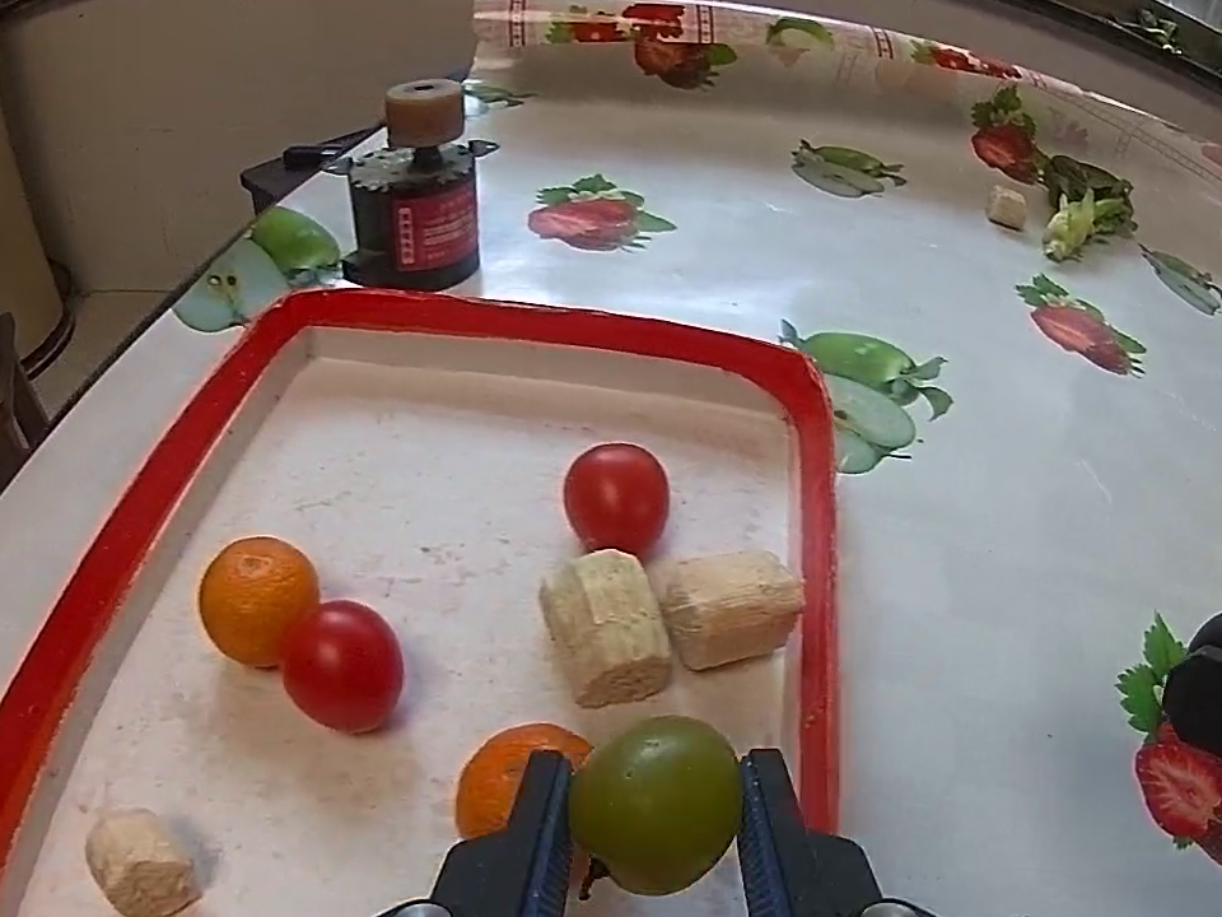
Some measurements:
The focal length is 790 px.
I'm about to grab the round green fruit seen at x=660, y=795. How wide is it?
2.6 cm
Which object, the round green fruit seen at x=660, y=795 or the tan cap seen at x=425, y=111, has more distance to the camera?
the tan cap
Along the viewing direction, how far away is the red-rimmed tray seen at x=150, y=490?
20.7 cm
